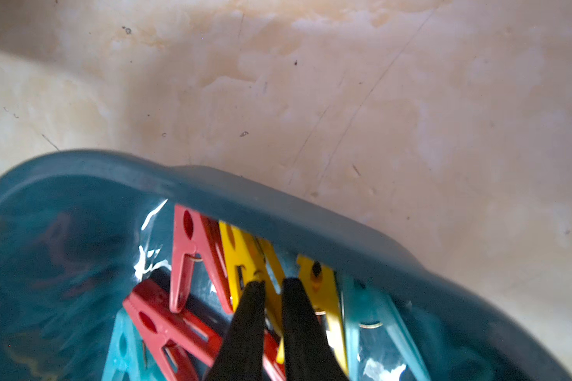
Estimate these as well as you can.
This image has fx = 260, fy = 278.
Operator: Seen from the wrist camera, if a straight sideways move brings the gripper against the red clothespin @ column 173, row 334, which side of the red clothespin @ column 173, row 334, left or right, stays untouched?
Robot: left
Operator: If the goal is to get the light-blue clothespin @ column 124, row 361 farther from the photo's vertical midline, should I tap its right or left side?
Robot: right
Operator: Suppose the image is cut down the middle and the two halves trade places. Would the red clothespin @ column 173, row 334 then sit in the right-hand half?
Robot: yes
